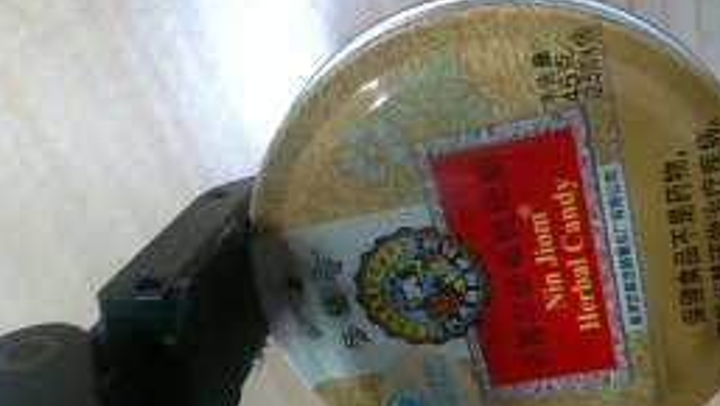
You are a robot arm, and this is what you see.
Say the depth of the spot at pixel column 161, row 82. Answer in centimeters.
Roughly 13.6 cm.
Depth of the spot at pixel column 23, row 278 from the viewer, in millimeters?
It's about 167 mm away.
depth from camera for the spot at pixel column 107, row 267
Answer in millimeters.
About 161 mm.
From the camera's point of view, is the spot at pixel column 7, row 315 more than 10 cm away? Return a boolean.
true
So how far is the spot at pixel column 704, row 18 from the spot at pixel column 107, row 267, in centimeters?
Around 14.8 cm, point to point.
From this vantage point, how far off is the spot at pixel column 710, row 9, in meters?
0.109 m.
